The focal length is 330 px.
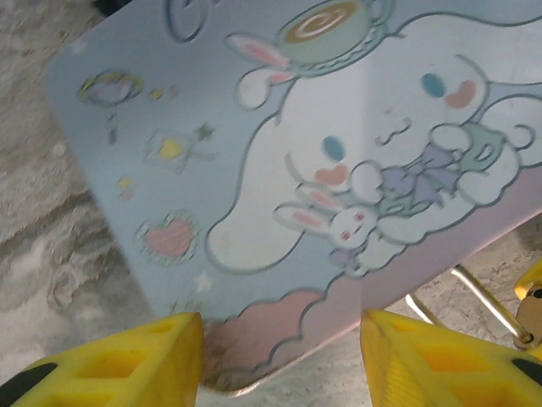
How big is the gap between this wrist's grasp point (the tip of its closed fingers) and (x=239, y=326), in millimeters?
11

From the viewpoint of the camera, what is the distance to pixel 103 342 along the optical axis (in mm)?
72

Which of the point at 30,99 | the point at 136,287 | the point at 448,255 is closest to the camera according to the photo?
the point at 448,255

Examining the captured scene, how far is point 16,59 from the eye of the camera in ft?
0.812

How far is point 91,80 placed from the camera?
114 mm

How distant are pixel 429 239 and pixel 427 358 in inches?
1.29

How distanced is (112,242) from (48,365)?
0.166 meters

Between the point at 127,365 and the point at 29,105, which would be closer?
the point at 127,365

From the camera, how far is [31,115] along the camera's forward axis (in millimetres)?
241

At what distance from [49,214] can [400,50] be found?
0.243m

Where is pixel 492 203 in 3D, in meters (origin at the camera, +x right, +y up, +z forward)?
(0.059, 0.000, 0.090)

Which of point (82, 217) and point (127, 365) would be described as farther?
point (82, 217)

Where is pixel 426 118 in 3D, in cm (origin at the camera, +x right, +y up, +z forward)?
(4.5, 2.6, 9.8)

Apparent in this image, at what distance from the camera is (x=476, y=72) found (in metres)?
0.098

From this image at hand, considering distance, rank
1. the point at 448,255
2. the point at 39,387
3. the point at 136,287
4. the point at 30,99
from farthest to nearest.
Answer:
1. the point at 30,99
2. the point at 136,287
3. the point at 448,255
4. the point at 39,387

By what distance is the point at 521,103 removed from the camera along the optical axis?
0.309 ft

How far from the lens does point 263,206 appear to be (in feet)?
0.325

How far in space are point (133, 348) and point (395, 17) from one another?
4.57 inches

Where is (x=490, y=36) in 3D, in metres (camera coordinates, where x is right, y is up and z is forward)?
(0.064, 0.050, 0.098)

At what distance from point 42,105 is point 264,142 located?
22.2 centimetres

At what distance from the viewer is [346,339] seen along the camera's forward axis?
17.7 cm

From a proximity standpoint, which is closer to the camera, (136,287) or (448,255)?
(448,255)

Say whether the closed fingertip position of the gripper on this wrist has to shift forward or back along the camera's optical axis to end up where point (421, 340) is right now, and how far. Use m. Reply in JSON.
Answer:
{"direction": "back", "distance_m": 0.023}

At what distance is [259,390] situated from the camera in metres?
0.187

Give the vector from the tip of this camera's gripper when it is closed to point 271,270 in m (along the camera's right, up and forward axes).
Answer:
(-0.002, 0.016, 0.003)

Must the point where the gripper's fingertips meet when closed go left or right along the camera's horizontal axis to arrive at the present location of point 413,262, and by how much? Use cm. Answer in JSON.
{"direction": "right", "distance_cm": 3.6}

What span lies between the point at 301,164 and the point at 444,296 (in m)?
0.118
